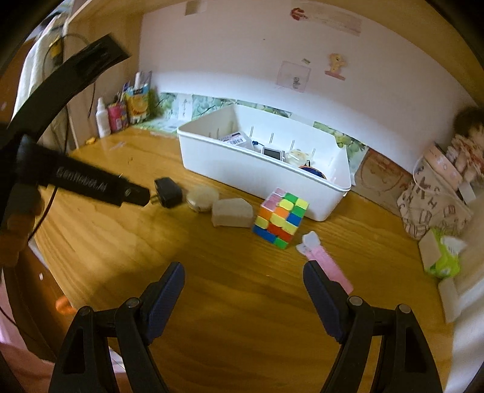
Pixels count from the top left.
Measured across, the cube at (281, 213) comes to 5.3 centimetres.
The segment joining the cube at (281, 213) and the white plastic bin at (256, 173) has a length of 9.0 centimetres.
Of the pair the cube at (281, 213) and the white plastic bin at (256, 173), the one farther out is the white plastic bin.
